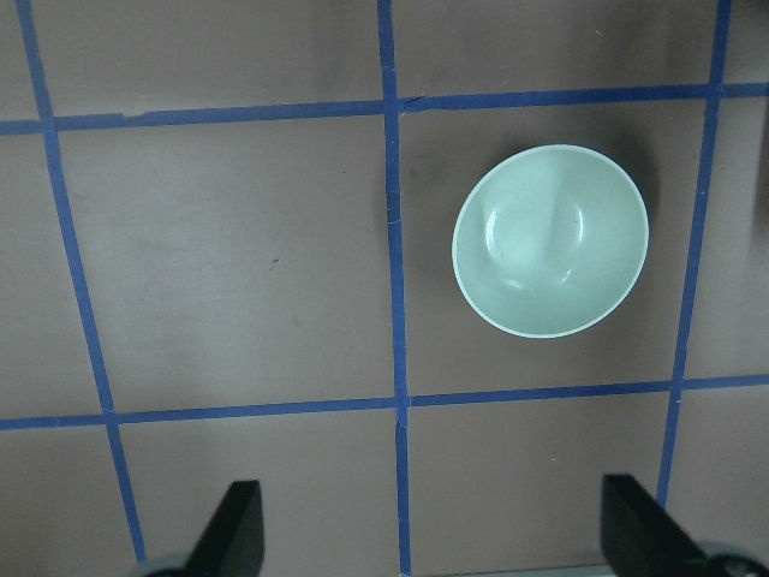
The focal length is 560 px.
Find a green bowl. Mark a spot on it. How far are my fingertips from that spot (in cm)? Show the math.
Where the fingertips would meet: pixel (428, 489), depth ≈ 16.0 cm
Green bowl: pixel (548, 247), depth ≈ 42.9 cm
Forward = object depth - fingertip depth = 42.9 - 16.0 = 26.9 cm
Right of the fingertips ≈ 11.2 cm
Down from the fingertips ≈ -9.0 cm
Distance = sqrt(forward^2 + right^2 + down^2) = sqrt(26.9^2 + 11.2^2 + (-9.0)^2) = 30.5 cm
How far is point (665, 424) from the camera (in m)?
0.49
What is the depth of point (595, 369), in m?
0.47
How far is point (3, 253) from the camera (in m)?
0.42
